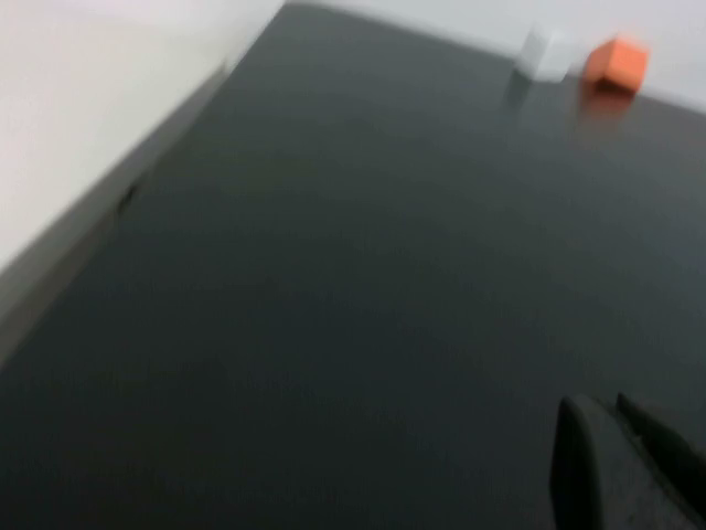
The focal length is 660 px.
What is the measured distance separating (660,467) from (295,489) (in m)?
0.130

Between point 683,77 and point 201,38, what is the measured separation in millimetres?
437

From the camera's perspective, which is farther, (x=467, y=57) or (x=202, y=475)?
(x=467, y=57)

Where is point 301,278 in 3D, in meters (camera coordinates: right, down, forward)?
(-0.020, 0.002, 0.276)

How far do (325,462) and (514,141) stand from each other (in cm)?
30.5

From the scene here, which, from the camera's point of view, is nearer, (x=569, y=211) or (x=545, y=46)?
(x=569, y=211)

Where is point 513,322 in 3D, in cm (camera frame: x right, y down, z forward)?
(7.1, 2.1, 28.6)

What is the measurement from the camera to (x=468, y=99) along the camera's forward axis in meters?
0.491

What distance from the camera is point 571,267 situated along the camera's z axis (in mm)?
333

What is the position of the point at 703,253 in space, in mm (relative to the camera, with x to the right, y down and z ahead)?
(201, -12, 381)

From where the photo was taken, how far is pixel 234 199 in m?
0.314

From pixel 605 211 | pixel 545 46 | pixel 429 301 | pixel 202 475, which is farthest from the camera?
pixel 545 46

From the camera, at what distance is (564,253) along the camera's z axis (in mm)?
344

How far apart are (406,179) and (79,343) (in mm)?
204

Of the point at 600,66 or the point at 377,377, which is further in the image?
the point at 600,66

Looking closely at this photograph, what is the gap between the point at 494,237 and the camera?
0.339 meters

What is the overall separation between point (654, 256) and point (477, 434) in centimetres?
19.1

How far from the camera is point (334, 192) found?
0.339 metres

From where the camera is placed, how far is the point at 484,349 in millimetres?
267

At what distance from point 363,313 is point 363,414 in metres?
0.053

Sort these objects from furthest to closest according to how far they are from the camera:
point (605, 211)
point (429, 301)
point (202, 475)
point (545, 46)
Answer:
1. point (545, 46)
2. point (605, 211)
3. point (429, 301)
4. point (202, 475)

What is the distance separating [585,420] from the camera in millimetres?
99

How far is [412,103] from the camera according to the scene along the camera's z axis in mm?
461
